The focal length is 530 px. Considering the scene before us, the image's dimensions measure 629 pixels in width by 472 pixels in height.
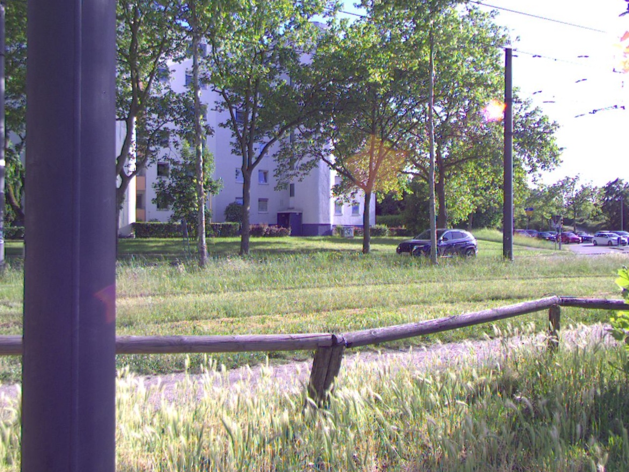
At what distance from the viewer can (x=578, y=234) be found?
247 feet

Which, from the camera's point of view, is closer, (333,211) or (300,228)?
(300,228)

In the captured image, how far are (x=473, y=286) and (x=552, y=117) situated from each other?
25167mm

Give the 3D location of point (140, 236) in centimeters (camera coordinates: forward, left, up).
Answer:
(3513, 1187, -1)

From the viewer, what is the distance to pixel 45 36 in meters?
1.72

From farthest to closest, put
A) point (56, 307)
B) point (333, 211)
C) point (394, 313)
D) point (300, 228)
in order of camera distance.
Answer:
point (333, 211) → point (300, 228) → point (394, 313) → point (56, 307)

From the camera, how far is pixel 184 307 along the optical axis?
27.0ft

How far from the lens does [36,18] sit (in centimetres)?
171

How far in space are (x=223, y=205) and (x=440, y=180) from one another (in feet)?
67.0

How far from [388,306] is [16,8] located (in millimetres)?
7747

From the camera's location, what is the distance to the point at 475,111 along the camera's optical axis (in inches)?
1218

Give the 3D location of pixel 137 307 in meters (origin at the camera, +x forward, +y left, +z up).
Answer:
(7.89, 2.71, -1.05)

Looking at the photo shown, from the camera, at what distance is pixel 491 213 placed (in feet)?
229

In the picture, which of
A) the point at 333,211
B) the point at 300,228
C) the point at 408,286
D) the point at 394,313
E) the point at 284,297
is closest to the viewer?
the point at 394,313

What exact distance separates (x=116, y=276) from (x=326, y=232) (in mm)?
35735

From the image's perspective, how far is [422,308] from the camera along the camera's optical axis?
8.68m

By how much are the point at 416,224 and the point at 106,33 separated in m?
49.8

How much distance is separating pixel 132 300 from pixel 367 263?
8071 millimetres

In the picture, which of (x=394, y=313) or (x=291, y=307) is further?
(x=291, y=307)

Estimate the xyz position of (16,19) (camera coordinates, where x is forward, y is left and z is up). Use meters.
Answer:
(1.73, 1.03, 0.72)

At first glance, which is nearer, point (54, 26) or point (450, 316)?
point (54, 26)

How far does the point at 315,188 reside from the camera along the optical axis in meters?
51.7

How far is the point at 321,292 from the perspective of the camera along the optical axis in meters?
10.1
